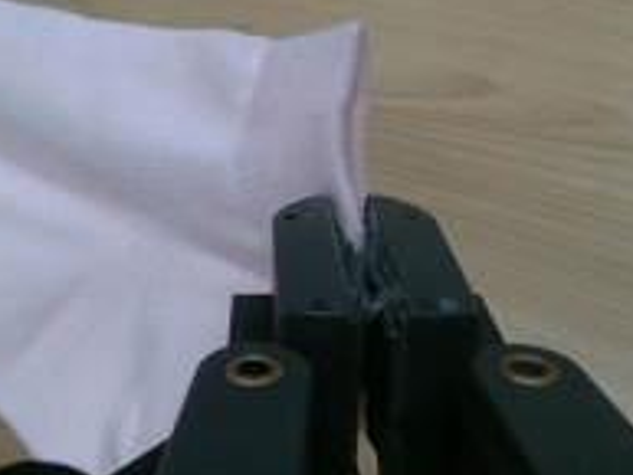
Input: Depth estimate for the surface at (473, 391), please. Answer in a sentence.
Output: The estimated depth of the surface at (473, 391) from the camera is 7.2 cm.
Input: Checking: how far is the surface at (575, 411) from my camera right now? Answer in a sentence.
Output: In this image, the depth of the surface at (575, 411) is roughly 6.7 cm.
Input: Relative to the camera, is the surface at (332, 339) nearer than the surface at (231, 224)?
Output: yes
Input: So how far away from us is the surface at (303, 414) in this picture? Answer in a sentence.
Output: Judging by eye, the surface at (303, 414) is 6.5 cm from the camera.
Input: Need the closer of the surface at (277, 175) and the surface at (401, 132) to the camera. Answer in a sentence.
Output: Between the surface at (277, 175) and the surface at (401, 132), the one closer to the camera is the surface at (277, 175).
